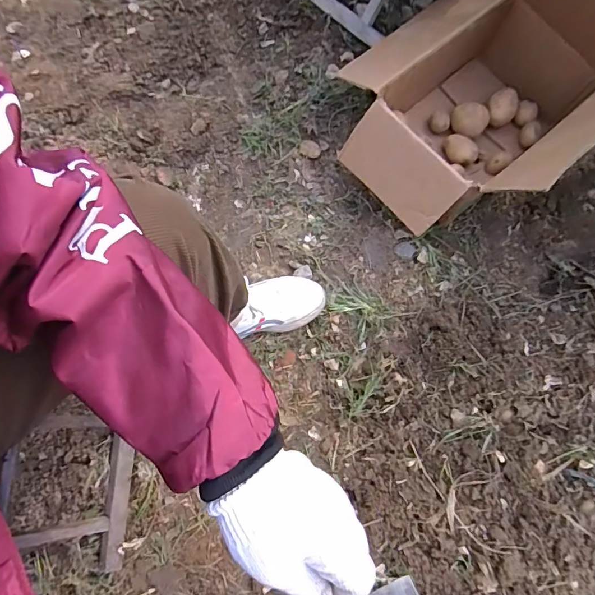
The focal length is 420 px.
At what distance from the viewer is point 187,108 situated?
0.943 m

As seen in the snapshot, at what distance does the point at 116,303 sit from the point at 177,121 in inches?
31.09

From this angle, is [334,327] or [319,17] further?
[319,17]

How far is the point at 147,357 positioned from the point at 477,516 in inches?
27.07

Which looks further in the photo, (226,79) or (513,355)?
(226,79)

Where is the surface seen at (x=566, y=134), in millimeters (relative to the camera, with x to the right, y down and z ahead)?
(433, -259, 724)

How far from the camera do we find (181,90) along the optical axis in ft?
3.142

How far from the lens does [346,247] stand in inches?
33.52

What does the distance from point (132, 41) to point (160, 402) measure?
99.3cm

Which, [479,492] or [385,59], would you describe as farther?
[385,59]

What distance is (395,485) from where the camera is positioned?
2.328ft

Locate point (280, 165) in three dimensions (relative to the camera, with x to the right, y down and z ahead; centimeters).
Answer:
(-3.7, -27.3, 91.8)

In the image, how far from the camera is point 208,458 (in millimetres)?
249

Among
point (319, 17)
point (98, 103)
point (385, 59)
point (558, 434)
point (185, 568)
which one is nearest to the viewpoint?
point (185, 568)

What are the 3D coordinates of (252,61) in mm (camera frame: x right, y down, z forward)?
(-103, -517, 986)

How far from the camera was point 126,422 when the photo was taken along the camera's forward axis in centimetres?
26.3

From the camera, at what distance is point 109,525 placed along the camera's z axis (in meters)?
0.656

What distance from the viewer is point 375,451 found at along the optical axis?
730mm

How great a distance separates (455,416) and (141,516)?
0.570 metres

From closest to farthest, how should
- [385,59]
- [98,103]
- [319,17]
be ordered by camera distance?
[385,59] < [98,103] < [319,17]

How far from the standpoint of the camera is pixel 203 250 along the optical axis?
1.349 ft

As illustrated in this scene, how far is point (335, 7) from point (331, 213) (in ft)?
1.608

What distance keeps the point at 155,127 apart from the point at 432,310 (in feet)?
2.235
